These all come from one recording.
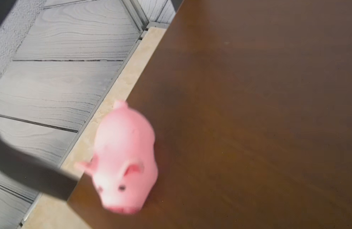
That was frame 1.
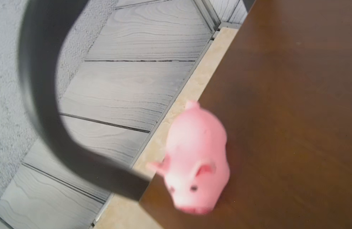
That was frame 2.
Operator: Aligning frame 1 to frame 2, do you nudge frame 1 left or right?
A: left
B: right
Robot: B: right
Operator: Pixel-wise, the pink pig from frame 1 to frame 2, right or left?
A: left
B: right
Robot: B: right
